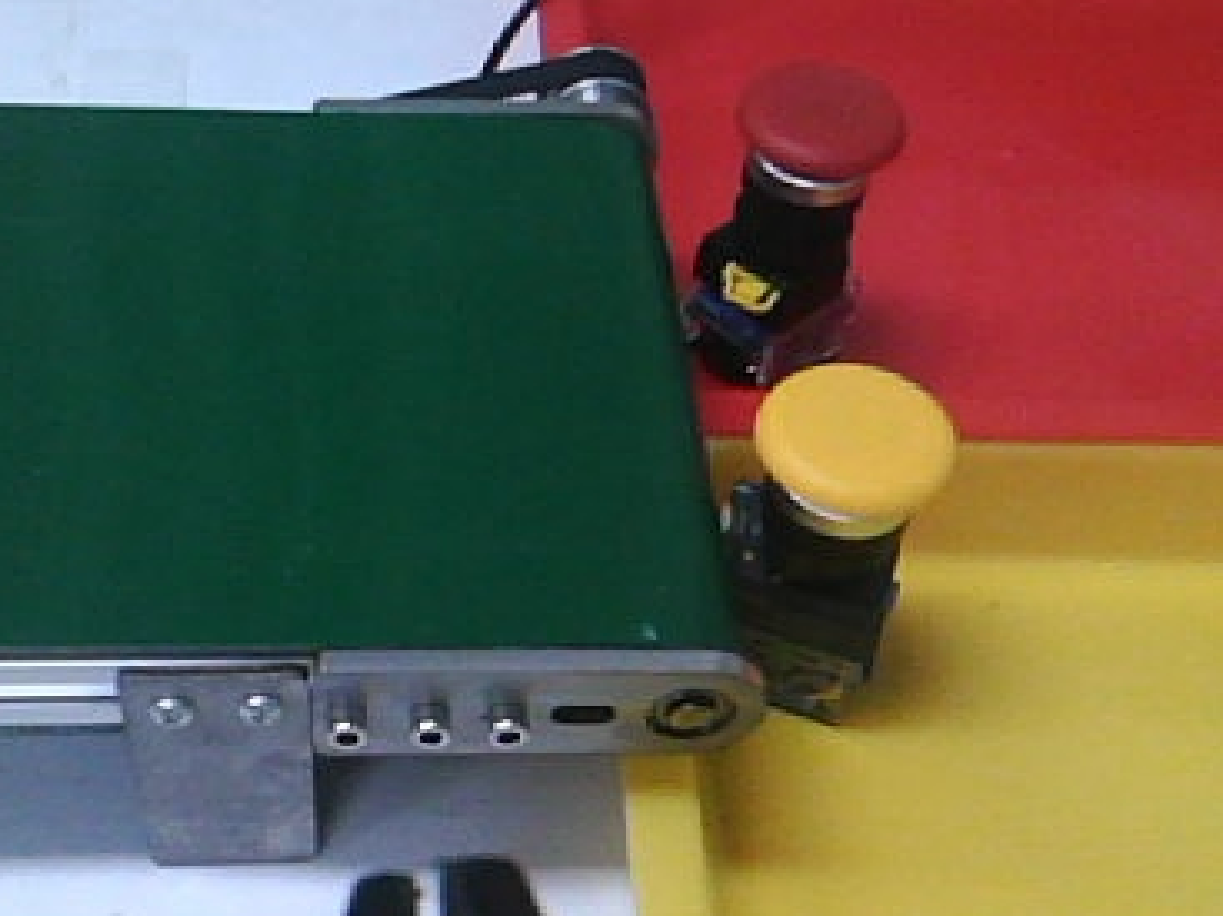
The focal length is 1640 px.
If we cropped this photo down to only its left half, would the red button at column 821, row 121 still be in it?
Answer:
no
Which half of a non-mirrored copy of this photo contains the part of the red tray at column 1191, row 204, right or left?
Answer:
right
